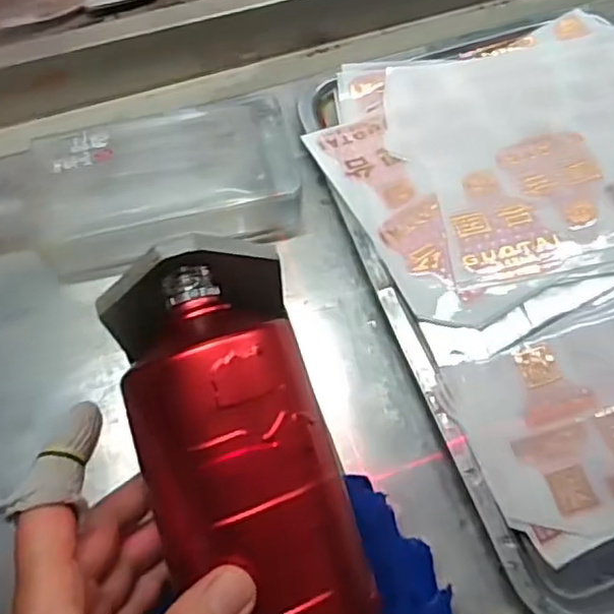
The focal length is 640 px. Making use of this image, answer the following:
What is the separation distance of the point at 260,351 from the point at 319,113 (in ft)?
0.842

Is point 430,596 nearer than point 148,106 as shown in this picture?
Yes

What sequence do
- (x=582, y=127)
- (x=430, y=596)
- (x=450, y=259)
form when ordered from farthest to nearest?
(x=582, y=127), (x=450, y=259), (x=430, y=596)

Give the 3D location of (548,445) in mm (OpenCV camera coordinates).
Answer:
(137, 74, 392)

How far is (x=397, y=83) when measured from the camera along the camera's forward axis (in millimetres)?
478

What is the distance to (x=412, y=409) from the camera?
1.322 ft

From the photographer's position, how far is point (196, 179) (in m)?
0.410

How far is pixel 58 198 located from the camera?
1.332 feet

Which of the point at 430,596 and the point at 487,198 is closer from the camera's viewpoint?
the point at 430,596

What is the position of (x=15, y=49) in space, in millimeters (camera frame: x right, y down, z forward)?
(-227, -200, 462)

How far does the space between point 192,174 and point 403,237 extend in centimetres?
14.8

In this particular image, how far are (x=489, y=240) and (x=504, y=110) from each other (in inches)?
4.58

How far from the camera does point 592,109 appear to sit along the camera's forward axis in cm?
48.1

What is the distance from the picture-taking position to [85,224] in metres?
0.401

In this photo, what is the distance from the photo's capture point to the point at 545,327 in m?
0.422

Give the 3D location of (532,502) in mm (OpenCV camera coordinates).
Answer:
(121, 101, 378)

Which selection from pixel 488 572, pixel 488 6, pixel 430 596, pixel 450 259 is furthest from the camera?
pixel 488 6

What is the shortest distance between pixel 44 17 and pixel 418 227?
335 millimetres

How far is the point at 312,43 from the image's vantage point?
21.12 inches

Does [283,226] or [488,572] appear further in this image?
[283,226]

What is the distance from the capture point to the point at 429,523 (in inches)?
15.28

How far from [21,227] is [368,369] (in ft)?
0.780

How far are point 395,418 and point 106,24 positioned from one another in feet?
1.214
